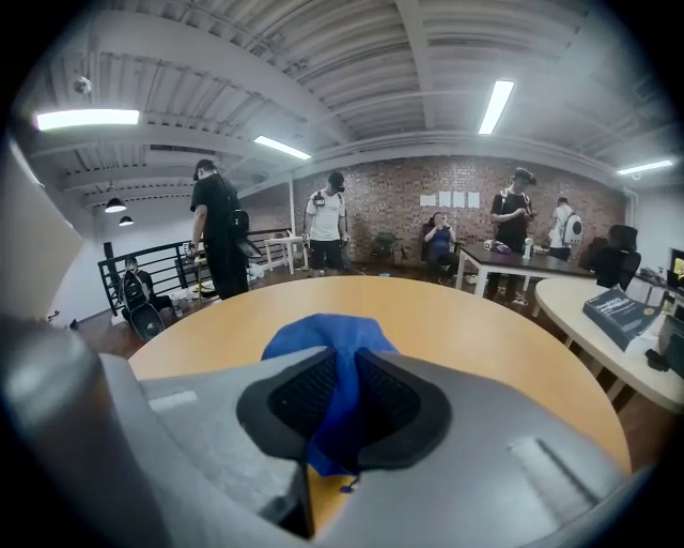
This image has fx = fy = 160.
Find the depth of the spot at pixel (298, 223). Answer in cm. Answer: Its depth is about 420.6 cm.
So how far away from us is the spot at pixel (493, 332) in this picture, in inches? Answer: It's roughly 11.1 in from the lens.
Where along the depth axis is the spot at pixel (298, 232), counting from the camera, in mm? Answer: Its depth is about 4290 mm.
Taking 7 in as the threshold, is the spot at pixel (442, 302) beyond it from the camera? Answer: yes
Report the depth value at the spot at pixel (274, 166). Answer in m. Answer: The depth is 3.718 m.
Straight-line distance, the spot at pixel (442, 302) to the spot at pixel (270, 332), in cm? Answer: It comes to 46.9 cm.
